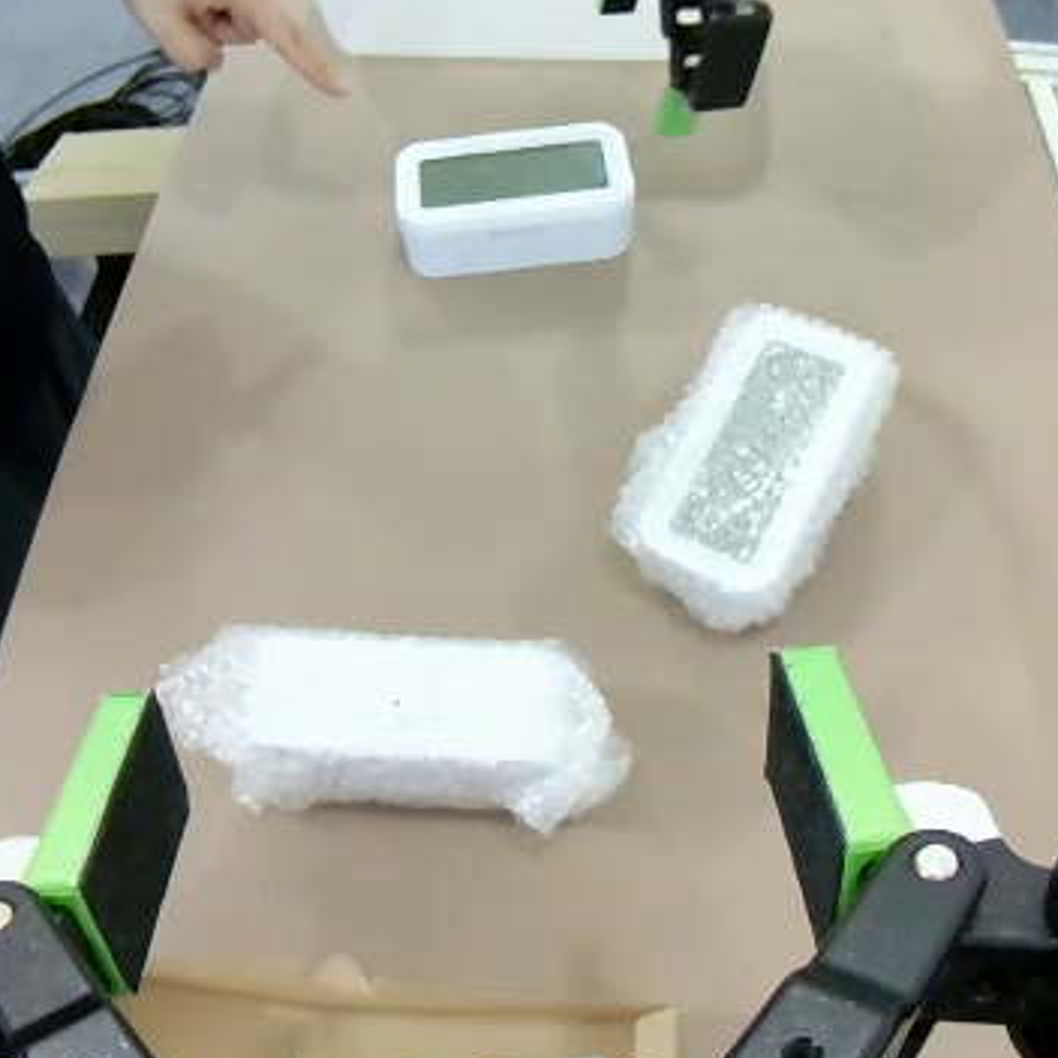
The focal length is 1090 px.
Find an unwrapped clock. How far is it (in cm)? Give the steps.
Position in the image: (515, 199)
Edge pixels: (395, 215), (637, 187)
Span in pixels = sqrt((637 - 395)^2 + (215 - 187)^2) = 244 px
Physical span ≈ 13.7 cm
Distance = focal length * physical span / span in pixels = 1090 * 13.7 / 244 = 61.2 cm
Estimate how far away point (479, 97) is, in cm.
72.9
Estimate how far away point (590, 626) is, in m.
0.509
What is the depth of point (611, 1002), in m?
0.409
